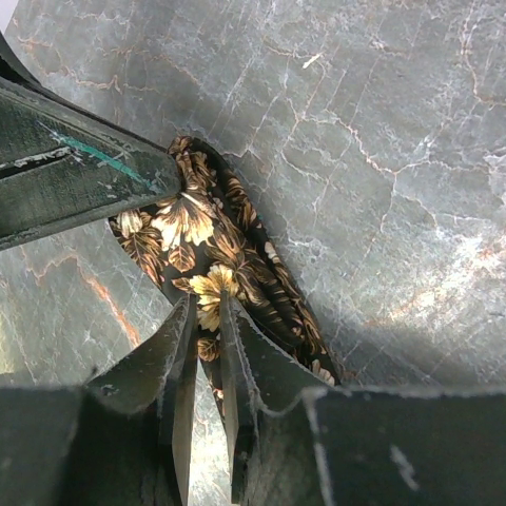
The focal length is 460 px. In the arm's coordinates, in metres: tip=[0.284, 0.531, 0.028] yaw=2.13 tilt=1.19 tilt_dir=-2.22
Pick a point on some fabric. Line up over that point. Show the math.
Fabric: pixel (194, 239)
Where the gripper would land: (207, 305)
Offset right in the image ≈ 0.002 m
Offset up in the image ≈ 0.020 m
Image right, in the arm's axes = (cos(yaw), sin(yaw)) = (cos(2.13), sin(2.13)) = (-0.531, 0.848)
Image up, in the arm's axes = (-sin(yaw), cos(yaw)) = (-0.848, -0.531)
Move = offset right × image right + offset up × image up = 0.002 × (-0.531, 0.848) + 0.020 × (-0.848, -0.531) = (-0.018, -0.009) m
Goal = tip + move = (0.284, 0.531) + (-0.018, -0.009) = (0.266, 0.522) m
Length of the move = √((-0.018)² + (-0.009)²) = 0.02012 m
Lined up before moving (within 0.02 m)? 0.02012 ≥ 0.02, so no
